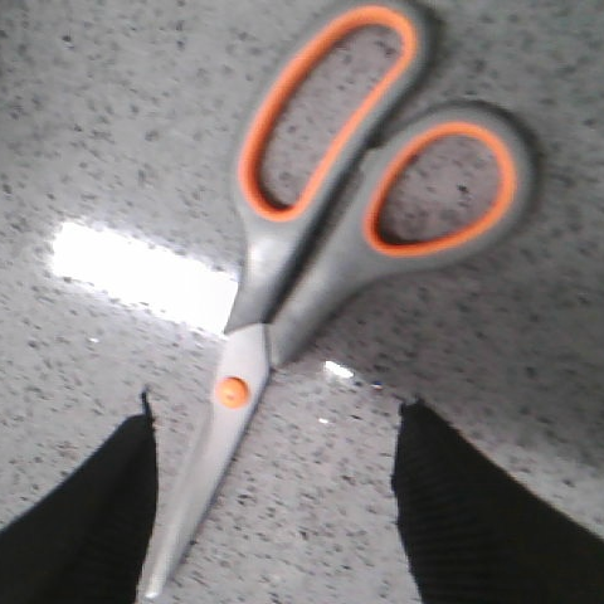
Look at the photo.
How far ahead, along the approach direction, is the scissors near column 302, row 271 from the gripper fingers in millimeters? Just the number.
72
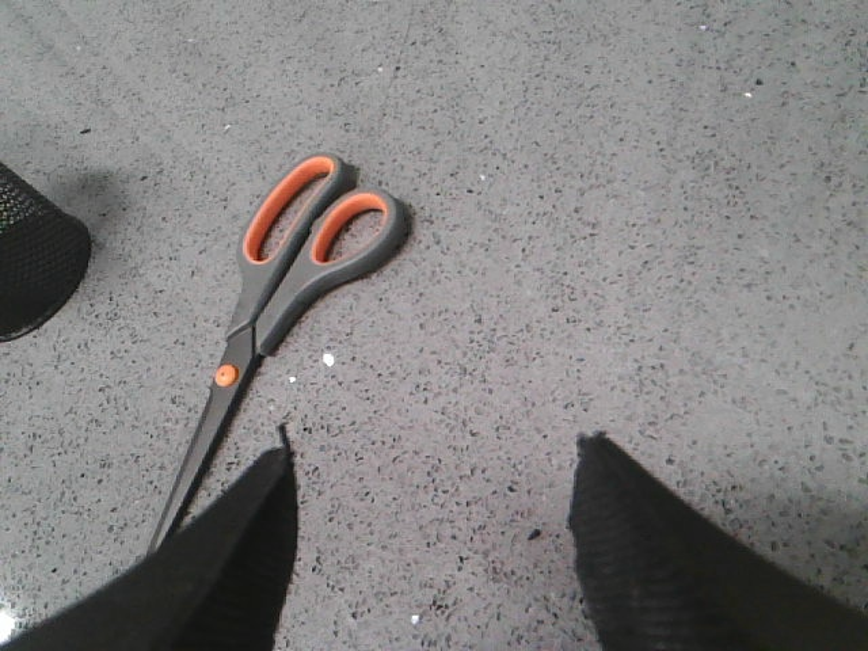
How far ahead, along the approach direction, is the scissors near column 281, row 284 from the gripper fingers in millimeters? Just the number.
190
